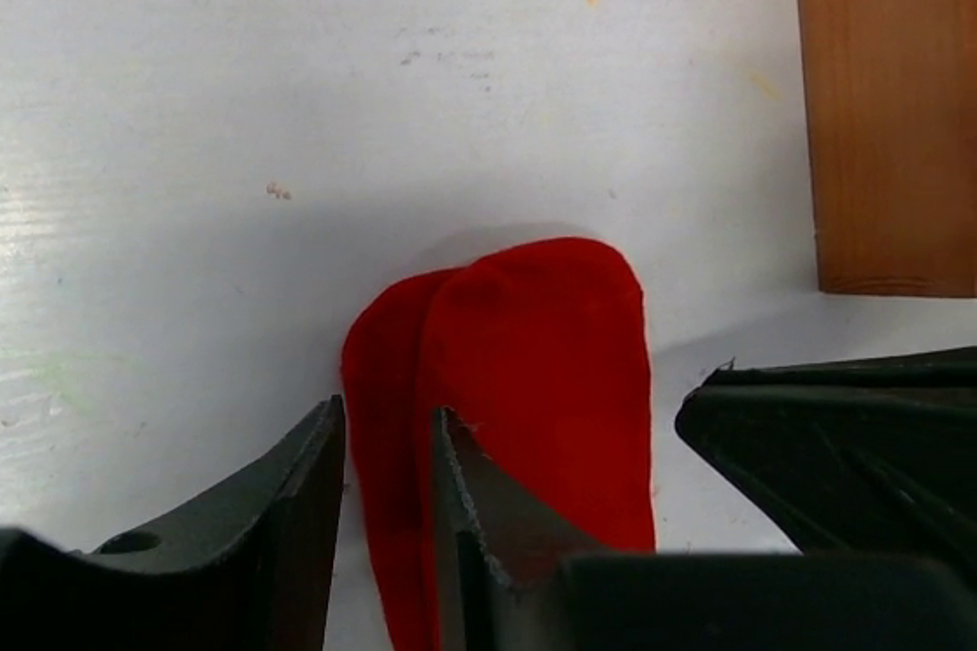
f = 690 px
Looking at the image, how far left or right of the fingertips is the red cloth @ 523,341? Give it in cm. right 3.5 cm
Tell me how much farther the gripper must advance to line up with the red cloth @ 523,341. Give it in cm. 3.7 cm
